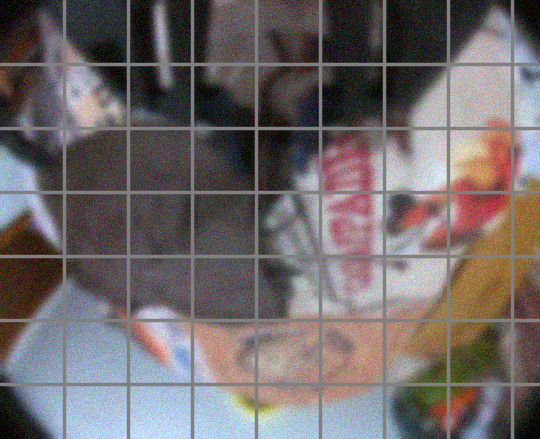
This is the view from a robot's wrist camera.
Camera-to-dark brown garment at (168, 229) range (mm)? Approximately 144 mm.
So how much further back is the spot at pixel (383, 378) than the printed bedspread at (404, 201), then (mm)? Approximately 352 mm.
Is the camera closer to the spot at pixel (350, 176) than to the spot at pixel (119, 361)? yes
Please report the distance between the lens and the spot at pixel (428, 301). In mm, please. Close to 223 mm.
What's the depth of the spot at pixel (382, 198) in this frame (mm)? Depth: 135 mm.
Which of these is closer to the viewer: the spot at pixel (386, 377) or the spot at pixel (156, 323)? The spot at pixel (156, 323), I think.
